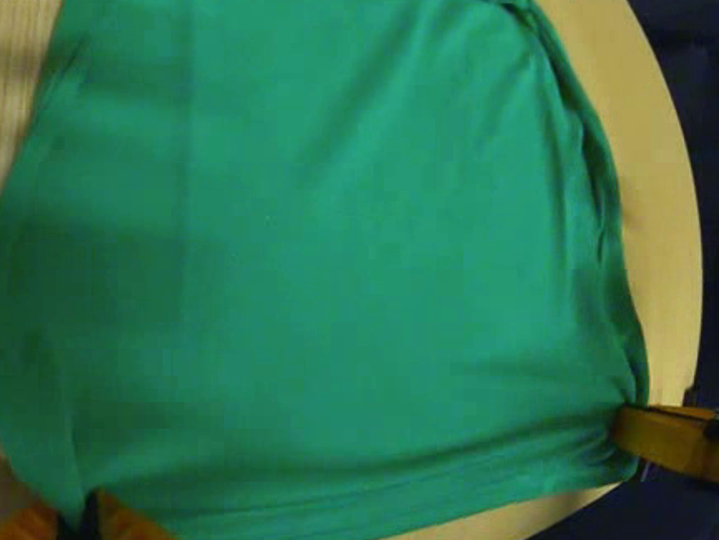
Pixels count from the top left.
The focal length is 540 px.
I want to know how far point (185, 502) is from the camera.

about 170 mm

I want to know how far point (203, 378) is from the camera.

about 177 mm

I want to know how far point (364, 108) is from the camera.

about 232 mm

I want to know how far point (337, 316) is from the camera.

about 214 mm

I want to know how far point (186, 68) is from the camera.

about 183 mm

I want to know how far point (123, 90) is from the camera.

about 167 mm

